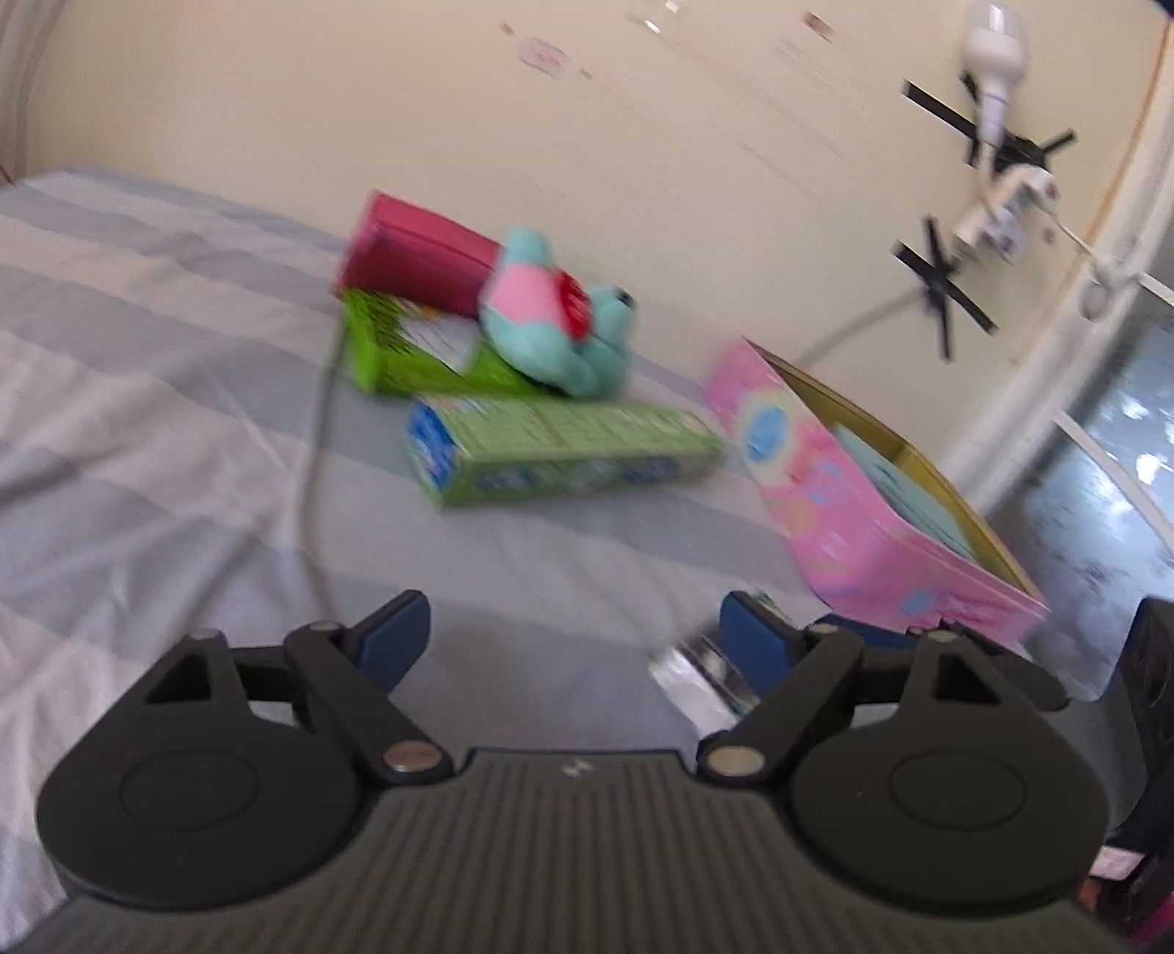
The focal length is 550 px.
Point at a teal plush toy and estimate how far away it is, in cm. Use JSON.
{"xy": [560, 336], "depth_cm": 26.7}
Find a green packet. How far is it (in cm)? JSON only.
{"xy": [470, 448], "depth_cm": 20.5}
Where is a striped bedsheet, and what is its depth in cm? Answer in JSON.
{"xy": [197, 468], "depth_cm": 16.1}
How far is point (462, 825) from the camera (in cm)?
4.9
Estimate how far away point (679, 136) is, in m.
0.398
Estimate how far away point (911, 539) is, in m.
0.274
